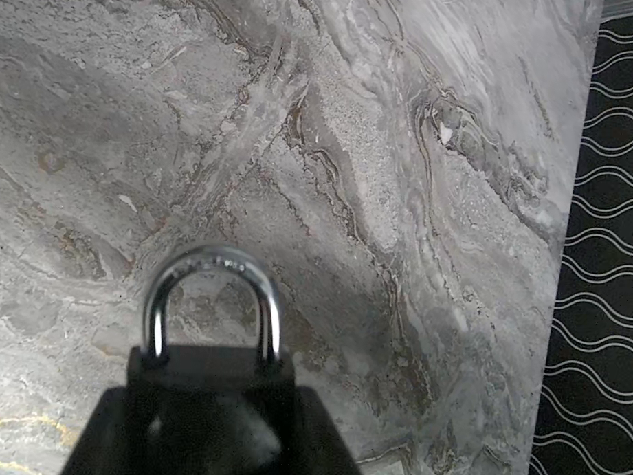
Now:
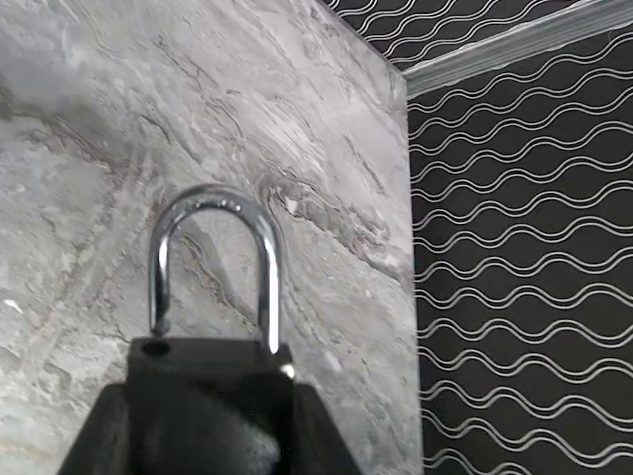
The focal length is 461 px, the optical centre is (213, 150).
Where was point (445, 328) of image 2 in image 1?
[588, 304]
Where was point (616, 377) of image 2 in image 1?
out of view
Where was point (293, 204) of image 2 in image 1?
[447, 133]
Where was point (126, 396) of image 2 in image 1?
on the gripper
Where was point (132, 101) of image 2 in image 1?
out of view
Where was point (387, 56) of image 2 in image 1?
out of view
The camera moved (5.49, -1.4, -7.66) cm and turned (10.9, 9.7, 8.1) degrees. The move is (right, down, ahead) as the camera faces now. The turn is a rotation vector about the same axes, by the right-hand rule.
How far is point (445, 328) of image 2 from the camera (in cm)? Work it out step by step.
Same point in image 1: (588, 304)
Lens distortion: small, but non-square pixels can throw off triangulation
Estimated depth: about 70.0 cm
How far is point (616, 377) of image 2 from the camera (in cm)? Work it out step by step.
Same point in image 1: out of view, so can't triangulate
Estimated depth: about 53.2 cm
